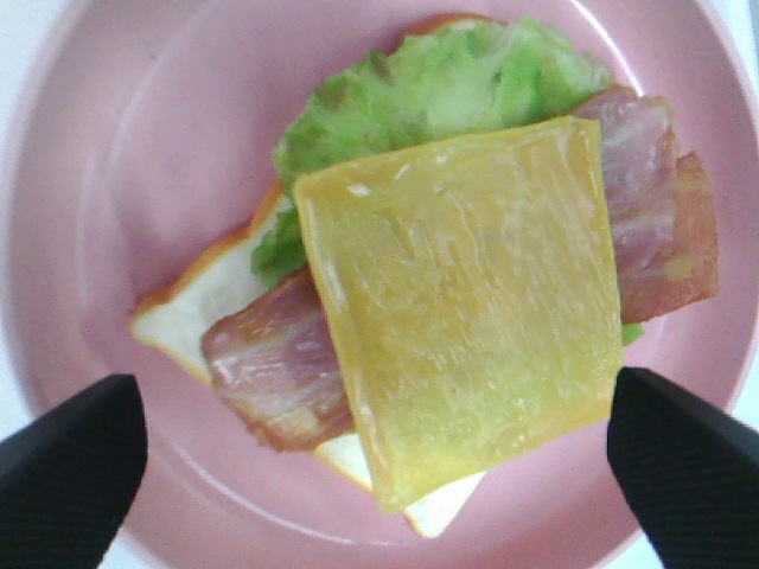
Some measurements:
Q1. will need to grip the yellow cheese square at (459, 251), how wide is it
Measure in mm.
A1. 71 millimeters

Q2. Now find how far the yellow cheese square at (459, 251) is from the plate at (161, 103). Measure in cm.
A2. 8.4 centimeters

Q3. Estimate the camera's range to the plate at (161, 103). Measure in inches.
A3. 5.8 inches

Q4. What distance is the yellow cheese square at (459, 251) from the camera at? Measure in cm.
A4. 13.1 centimeters

